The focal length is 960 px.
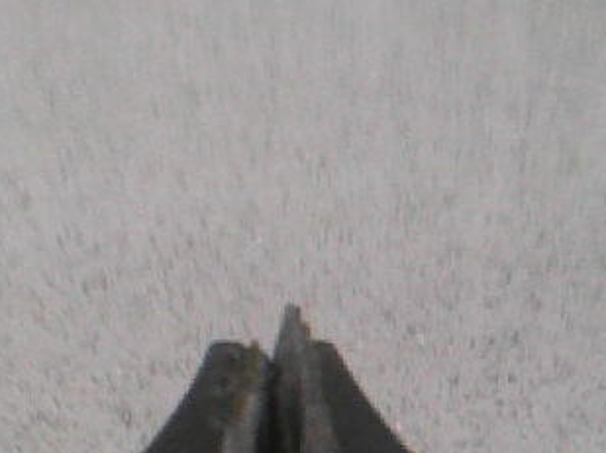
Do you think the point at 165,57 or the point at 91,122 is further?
the point at 165,57

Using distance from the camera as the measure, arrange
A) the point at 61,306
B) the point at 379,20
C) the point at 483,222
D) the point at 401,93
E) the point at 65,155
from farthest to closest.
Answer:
the point at 379,20 > the point at 401,93 > the point at 65,155 > the point at 483,222 > the point at 61,306

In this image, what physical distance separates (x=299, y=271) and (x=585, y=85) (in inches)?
7.15

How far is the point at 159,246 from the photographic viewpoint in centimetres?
37.6

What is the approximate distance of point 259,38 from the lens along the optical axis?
491 mm

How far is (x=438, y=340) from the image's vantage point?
34.0cm

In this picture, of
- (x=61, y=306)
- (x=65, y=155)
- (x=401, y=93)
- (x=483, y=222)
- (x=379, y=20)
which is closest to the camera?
(x=61, y=306)

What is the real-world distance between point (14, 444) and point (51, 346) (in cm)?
4.1

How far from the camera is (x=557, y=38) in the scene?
19.15 inches

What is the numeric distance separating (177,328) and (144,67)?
174 millimetres

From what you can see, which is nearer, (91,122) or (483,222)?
(483,222)

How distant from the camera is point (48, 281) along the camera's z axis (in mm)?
362

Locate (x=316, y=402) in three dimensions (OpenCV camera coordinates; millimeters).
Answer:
(1, 18, 101)

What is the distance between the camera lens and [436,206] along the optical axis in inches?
15.43

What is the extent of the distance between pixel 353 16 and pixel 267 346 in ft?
0.755

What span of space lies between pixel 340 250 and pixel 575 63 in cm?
17.6

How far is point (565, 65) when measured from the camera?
468 mm

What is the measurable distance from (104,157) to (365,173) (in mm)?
114

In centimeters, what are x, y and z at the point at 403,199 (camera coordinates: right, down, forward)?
(4.1, -1.1, 39.5)

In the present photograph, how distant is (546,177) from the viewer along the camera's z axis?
15.93 inches

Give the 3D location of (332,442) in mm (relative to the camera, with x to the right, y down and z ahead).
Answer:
(3, 21, 93)

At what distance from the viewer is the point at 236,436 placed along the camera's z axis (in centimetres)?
9.4

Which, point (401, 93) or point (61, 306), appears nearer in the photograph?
point (61, 306)
